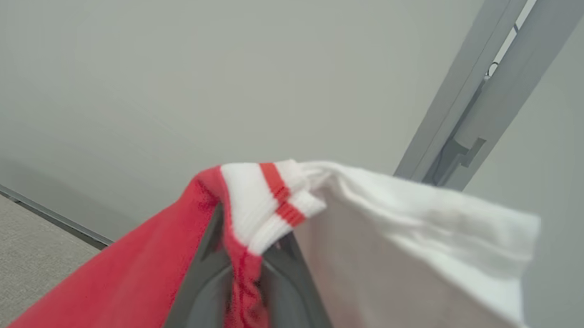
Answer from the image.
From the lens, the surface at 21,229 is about 10.8 in away.
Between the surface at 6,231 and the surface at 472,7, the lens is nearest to the surface at 6,231.
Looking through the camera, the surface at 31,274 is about 9.5 in away.
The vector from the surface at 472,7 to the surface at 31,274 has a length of 16.9 in.
